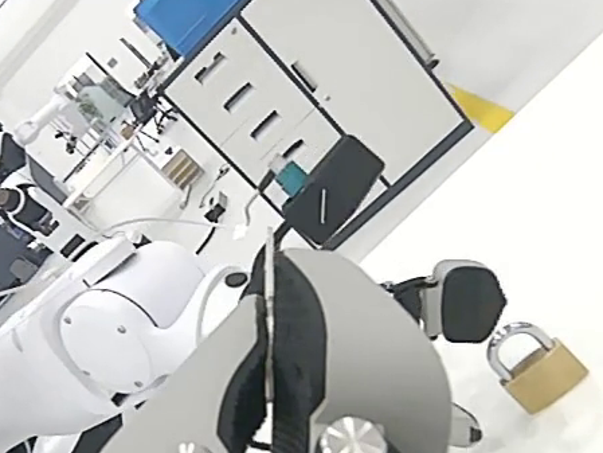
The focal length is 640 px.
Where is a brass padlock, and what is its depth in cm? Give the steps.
Location: (548, 373)
Endpoints: (506, 389), (555, 339)
Span in pixels = sqrt((555 - 506)**2 + (389 - 339)**2) = 70 px
True span ~ 4.1 cm
Depth = focal length * true span / span in pixels = 640 * 4.1 / 70 = 37.5 cm
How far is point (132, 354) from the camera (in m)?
0.416
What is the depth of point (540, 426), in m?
0.392
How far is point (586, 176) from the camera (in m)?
0.509
